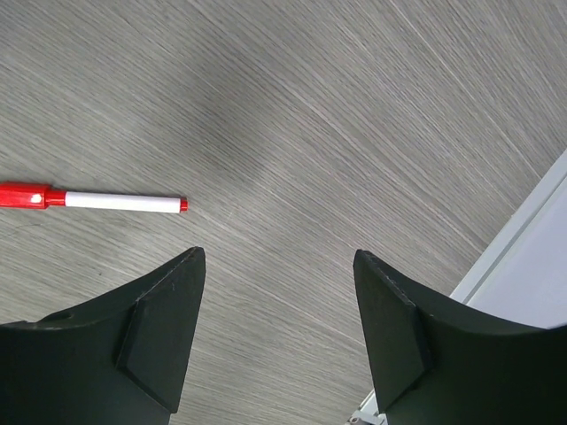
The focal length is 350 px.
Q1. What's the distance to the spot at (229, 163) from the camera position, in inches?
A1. Estimated at 9.3 in.

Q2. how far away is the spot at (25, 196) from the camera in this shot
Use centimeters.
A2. Roughly 19.8 cm from the viewpoint.

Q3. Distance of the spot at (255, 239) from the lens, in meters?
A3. The camera is 0.261 m from the spot at (255, 239).

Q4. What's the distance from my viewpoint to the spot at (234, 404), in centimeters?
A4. Its depth is about 30.5 cm.

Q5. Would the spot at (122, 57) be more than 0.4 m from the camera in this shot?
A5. No

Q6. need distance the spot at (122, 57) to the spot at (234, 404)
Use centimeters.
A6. I'd say 28.5 cm.

